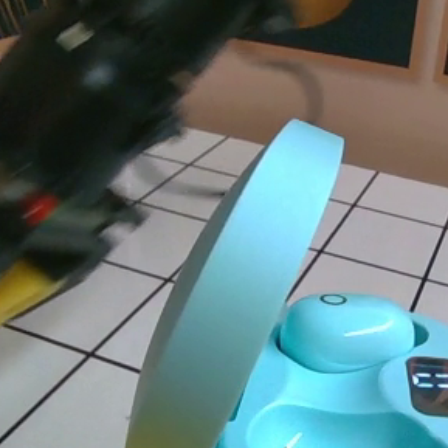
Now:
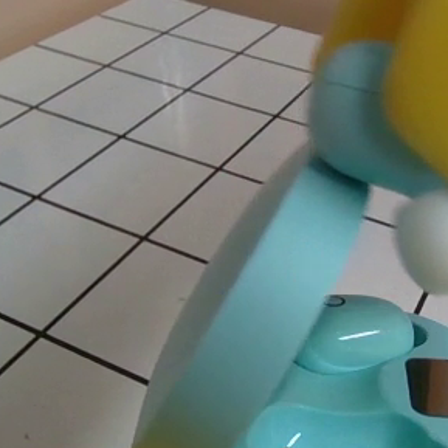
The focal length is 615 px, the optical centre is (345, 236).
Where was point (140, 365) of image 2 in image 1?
out of view
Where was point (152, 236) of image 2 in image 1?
[99, 352]
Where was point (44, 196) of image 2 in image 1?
out of view
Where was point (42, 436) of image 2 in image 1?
out of view
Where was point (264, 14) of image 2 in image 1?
[213, 126]
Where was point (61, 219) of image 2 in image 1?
[4, 337]
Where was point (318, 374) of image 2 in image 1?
moved
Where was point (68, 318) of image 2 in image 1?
[8, 443]
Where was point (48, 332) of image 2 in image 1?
out of view
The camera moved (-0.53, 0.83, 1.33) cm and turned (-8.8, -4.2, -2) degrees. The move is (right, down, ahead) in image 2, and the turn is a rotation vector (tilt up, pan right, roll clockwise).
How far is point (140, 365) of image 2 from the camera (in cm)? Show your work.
Match in image 1: out of view, so can't triangulate
Estimated depth ≈ 35.9 cm
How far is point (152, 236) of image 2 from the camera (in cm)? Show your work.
Match in image 1: (99, 352)
Lens distortion: small
With the camera's turn undone = (99, 352) rotated by (8.8, 4.2, 2) degrees = (151, 247)
Disparity in y = 247 - 236 = 11 px
Pixels from centre = 247 - 236 = 11 px
Depth = (focal length * move down - pixels from centre * move ahead) / disparity = (615 * 0.83 - 11 * 1.33) / 11 = (510.45 - 14.63) / 11 = 495.82 / 11 = 45.1 cm
